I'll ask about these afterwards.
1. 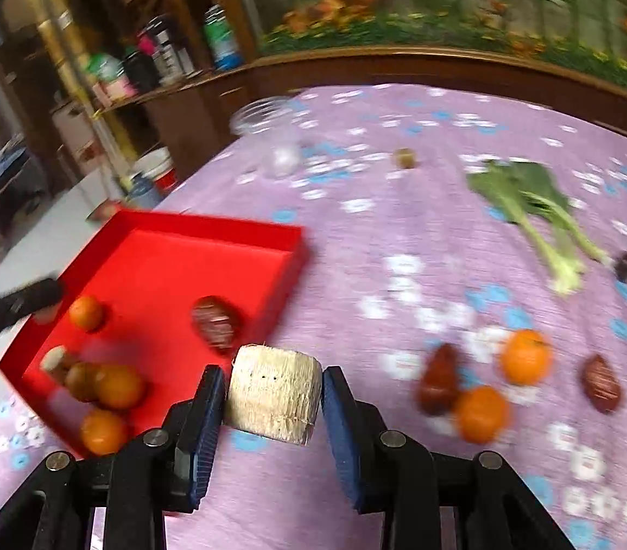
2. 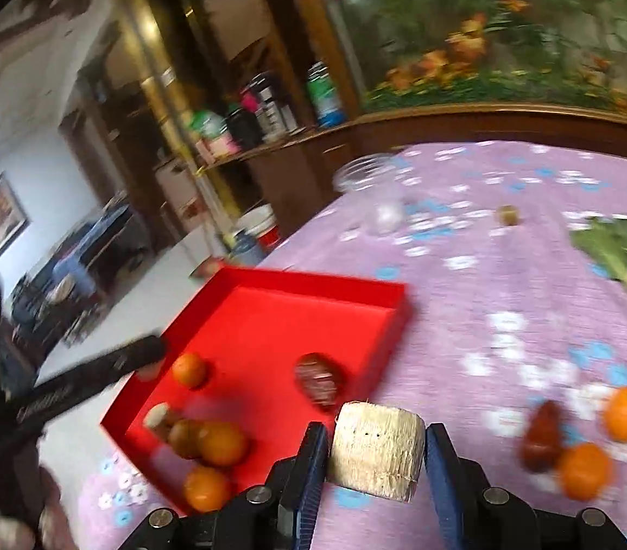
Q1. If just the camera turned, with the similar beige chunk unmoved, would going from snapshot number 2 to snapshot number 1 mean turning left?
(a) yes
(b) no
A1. (b) no

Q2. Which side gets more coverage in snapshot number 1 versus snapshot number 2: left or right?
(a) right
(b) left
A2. (a) right

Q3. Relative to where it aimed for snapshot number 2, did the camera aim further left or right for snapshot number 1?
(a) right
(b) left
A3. (a) right

